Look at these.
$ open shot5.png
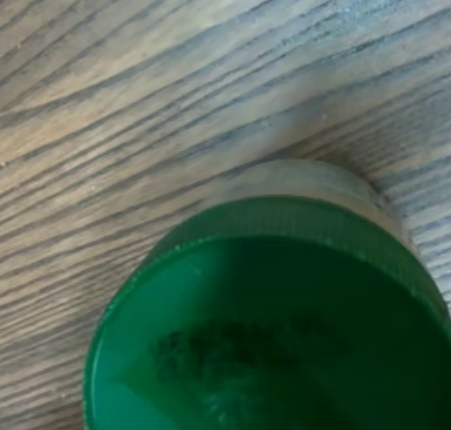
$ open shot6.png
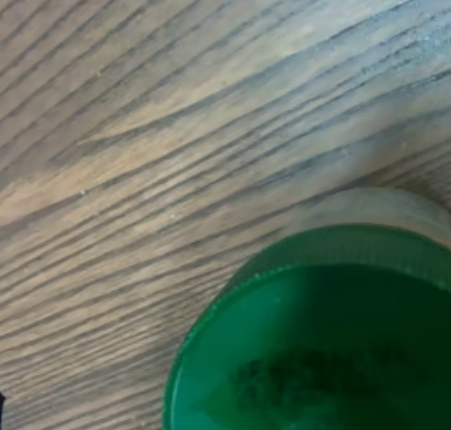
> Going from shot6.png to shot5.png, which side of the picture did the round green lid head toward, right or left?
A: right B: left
B
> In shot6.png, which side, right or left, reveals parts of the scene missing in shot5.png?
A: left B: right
A
